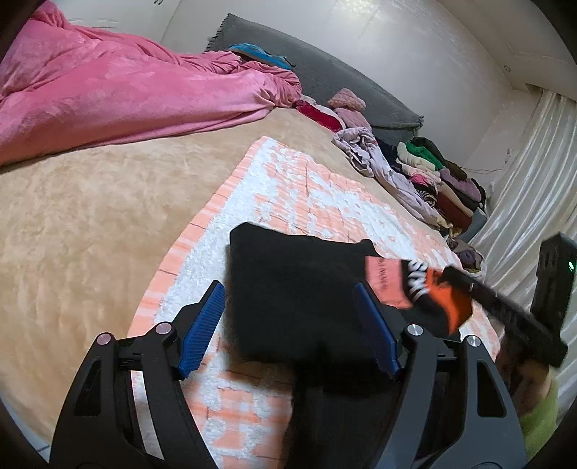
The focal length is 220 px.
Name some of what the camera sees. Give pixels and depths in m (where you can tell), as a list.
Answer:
- orange-and-white checked mat (307, 188): 0.488 m
- pink duvet (126, 90): 0.258 m
- beige bedspread (90, 235)
- black garment (289, 289): 0.194 m
- grey headboard (325, 69): 1.606 m

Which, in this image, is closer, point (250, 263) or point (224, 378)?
point (224, 378)

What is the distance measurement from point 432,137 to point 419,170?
31.19 inches

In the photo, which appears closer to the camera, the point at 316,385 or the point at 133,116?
the point at 316,385

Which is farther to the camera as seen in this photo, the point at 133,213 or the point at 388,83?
the point at 388,83

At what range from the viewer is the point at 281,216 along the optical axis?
34.8 centimetres

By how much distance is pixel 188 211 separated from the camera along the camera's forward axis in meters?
0.261

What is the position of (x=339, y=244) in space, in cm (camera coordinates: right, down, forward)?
(7.9, 2.2, 33.2)

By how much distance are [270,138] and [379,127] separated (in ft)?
5.374

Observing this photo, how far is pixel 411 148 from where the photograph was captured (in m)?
1.738

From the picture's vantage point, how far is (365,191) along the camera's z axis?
0.705 m

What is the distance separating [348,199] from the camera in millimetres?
571

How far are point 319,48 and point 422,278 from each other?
2299 mm

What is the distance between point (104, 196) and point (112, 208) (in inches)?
1.05

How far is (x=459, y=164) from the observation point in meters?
2.016

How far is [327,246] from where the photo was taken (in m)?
0.295

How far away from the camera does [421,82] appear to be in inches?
64.32

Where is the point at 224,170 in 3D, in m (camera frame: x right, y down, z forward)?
(-0.114, -0.106, 0.377)
